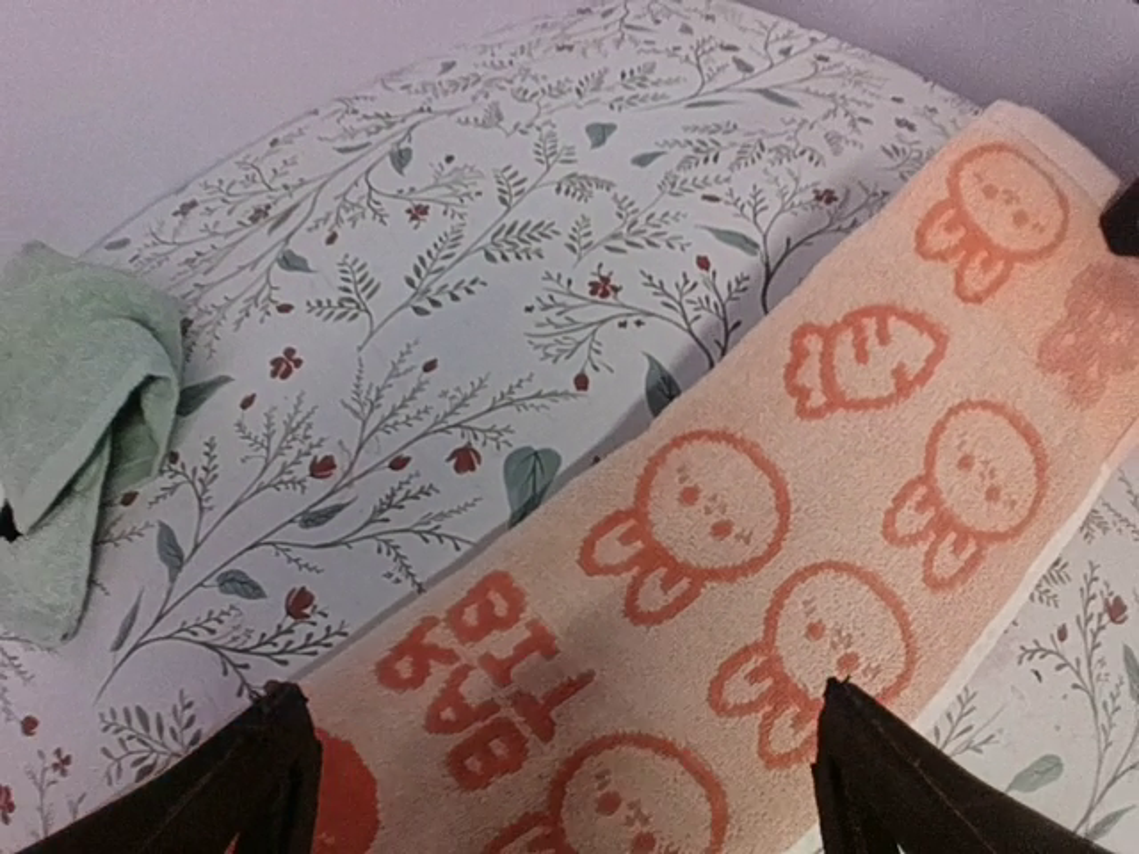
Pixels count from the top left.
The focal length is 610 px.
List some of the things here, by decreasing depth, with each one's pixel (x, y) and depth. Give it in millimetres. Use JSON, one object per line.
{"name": "green cloth", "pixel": [91, 354], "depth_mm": 208}
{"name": "orange bunny towel", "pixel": [872, 483], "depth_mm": 179}

